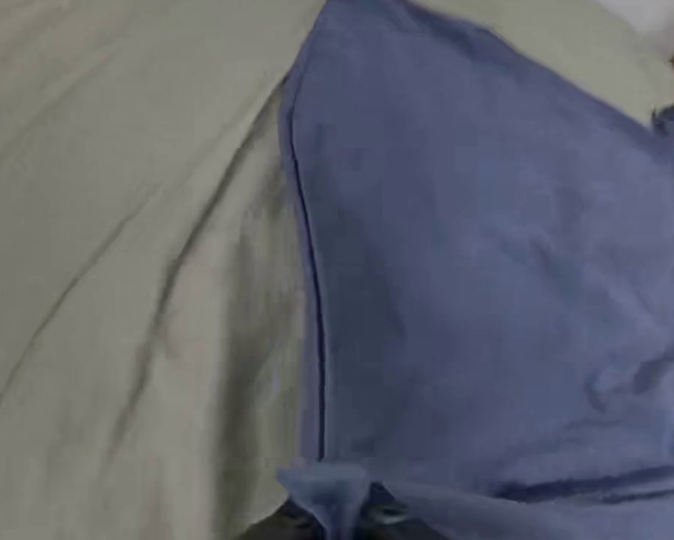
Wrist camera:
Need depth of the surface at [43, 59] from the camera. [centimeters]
21.2 centimeters.
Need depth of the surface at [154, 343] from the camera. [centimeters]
15.9 centimeters.
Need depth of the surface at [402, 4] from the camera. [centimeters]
35.3 centimeters.
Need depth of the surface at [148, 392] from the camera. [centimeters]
14.9 centimeters.
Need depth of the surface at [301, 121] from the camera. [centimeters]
23.7 centimeters.
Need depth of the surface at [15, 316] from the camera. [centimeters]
14.4 centimeters.
